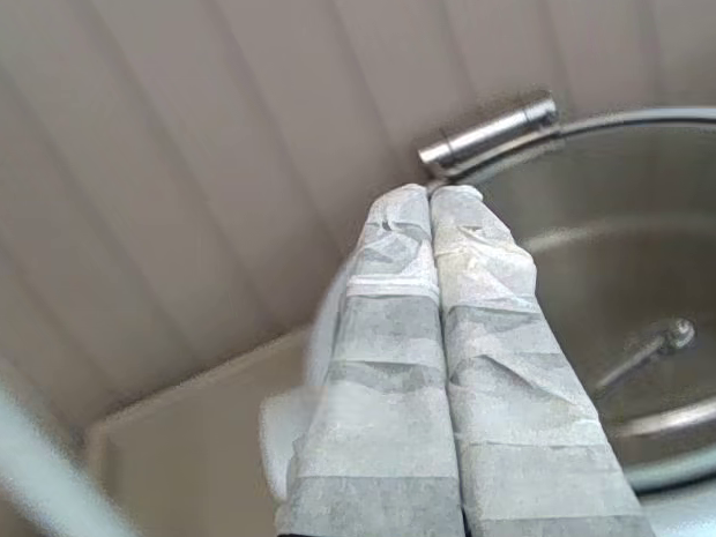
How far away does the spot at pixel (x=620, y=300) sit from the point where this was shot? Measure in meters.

0.513 m or so.

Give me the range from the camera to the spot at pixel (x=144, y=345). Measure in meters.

The camera is 0.640 m from the spot at pixel (x=144, y=345).

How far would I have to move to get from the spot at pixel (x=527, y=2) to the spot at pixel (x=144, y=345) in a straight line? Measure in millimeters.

Just about 411 mm.

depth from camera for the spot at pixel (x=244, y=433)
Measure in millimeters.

It's about 595 mm away.

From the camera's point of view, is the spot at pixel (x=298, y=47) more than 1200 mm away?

No.

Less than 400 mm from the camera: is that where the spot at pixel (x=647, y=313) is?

No.

